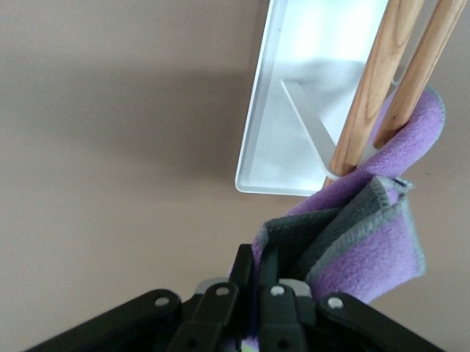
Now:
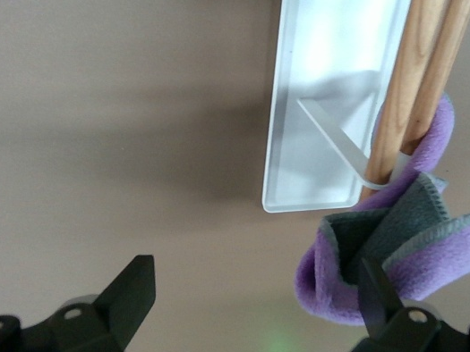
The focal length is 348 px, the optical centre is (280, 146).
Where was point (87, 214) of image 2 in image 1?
[55, 169]
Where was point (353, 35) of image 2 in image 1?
[346, 20]
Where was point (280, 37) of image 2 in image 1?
[270, 12]
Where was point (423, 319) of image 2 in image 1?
on the gripper
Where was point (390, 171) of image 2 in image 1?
[355, 165]
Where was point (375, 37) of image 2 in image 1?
[369, 25]
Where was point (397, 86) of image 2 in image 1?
[369, 75]
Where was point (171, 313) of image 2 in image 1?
[134, 278]
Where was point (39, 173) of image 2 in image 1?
[7, 121]
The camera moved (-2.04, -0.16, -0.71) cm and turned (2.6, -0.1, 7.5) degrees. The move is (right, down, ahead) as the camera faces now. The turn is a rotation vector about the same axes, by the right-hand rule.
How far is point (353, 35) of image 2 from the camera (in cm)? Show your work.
In image 1: (346, 20)
Lens distortion: small
Corrected for the turn = (346, 20) rotated by (-2.6, 0.1, -7.5) degrees = (330, 30)
Shift in x = 330 - 353 = -23 px
Pixels from centre = 330 - 280 = 50 px
Depth = (focal length × move right - pixels from centre × move ahead) / shift = (348 × (-2.04) - 50 × (-0.71)) / (-23) = (-709.92 - (-35.5)) / (-23) = -674.42 / (-23) = 29.3 cm
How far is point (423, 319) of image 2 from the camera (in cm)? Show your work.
In image 1: it moves with the camera, so can't triangulate
Depth by eye ≈ 10.3 cm
